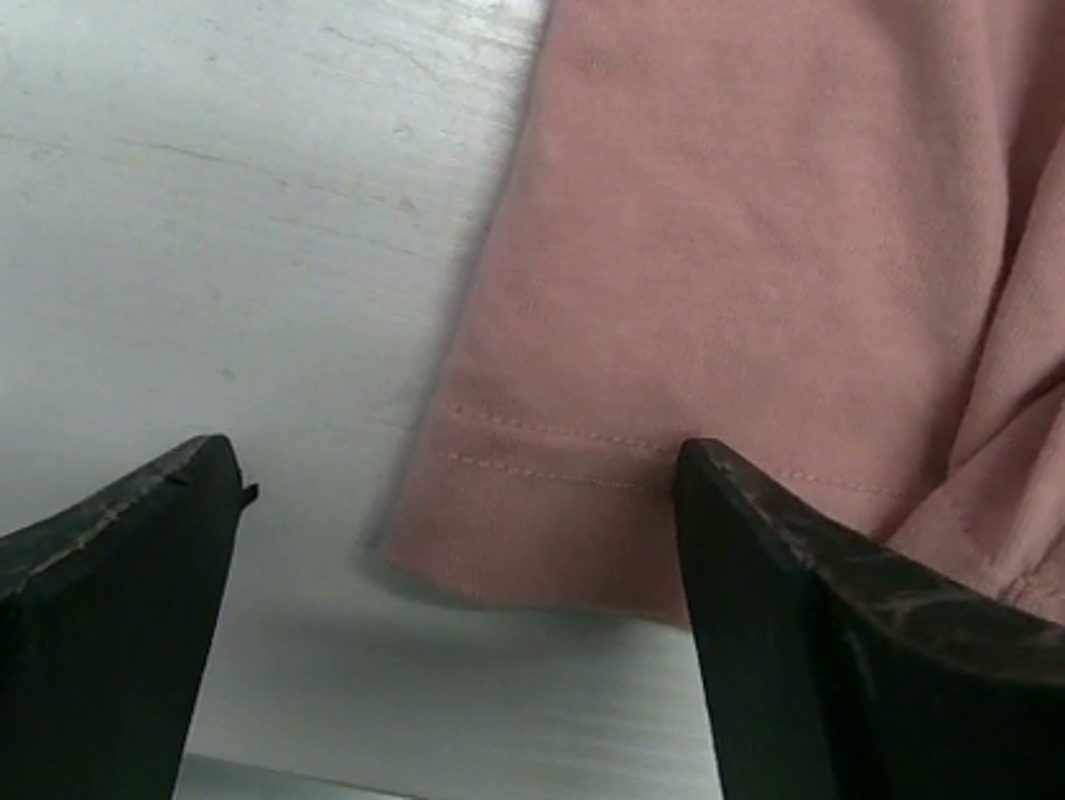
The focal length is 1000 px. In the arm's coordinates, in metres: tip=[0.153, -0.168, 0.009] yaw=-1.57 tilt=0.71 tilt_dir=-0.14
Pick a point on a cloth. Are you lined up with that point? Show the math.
Cloth: at (915, 189)
Going straight down, the gripper lands at: (449, 458)
Error right in the picture ~ 0.069 m
Error up in the picture ~ 0.040 m
Picture right, in the arm's axes = (cos(yaw), sin(yaw)) = (cos(-1.57), sin(-1.57)) = (0.001, -1.000)
Picture up, in the arm's axes = (-sin(yaw), cos(yaw)) = (1.000, 0.001)
Move = error right * picture right + error up * picture up = 0.069 * (0.001, -1.000) + 0.040 * (1.000, 0.001) = (0.040, -0.069) m
Goal = tip + move = (0.153, -0.168) + (0.040, -0.069) = (0.193, -0.237) m
Distance to move = sqrt(0.040**2 + (-0.069)**2) = 0.080 m
Lined up (within 0.02 m)? 0.080 >= 0.02, so no
